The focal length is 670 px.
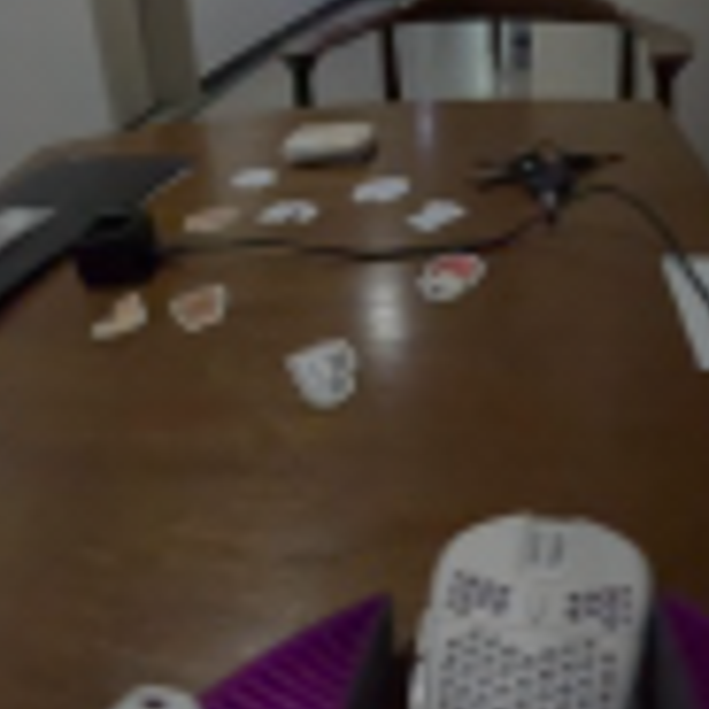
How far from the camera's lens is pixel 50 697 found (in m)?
0.195

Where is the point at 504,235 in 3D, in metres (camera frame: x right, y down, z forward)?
(0.088, -0.072, 0.393)

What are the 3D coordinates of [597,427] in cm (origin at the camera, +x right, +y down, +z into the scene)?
(9.6, 2.9, 25.6)

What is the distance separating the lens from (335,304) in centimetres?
35.7

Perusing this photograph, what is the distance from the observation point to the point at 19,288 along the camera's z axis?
1.449 ft

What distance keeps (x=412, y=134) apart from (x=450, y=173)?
0.103 meters

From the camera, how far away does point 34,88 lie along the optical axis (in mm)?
2315

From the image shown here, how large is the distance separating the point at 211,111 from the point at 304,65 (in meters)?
2.775

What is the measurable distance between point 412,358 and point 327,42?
863 millimetres

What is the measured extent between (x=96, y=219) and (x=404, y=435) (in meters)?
0.277

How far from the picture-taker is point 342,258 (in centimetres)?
39.7

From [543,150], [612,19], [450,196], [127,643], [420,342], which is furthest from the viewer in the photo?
[612,19]

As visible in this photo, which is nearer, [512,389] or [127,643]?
[127,643]

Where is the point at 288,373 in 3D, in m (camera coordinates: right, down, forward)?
(-0.031, 0.009, 0.315)

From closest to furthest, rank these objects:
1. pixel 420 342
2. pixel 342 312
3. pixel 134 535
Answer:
pixel 134 535, pixel 420 342, pixel 342 312

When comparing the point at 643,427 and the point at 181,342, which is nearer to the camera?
the point at 643,427

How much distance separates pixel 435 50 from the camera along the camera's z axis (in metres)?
4.128

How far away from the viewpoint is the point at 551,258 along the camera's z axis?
0.366 metres

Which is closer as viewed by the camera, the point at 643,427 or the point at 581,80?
the point at 643,427

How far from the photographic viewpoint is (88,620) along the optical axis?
0.722ft

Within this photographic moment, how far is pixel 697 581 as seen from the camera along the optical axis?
0.628ft

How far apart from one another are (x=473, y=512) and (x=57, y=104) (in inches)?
111.43

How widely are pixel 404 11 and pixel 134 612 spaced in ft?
3.977
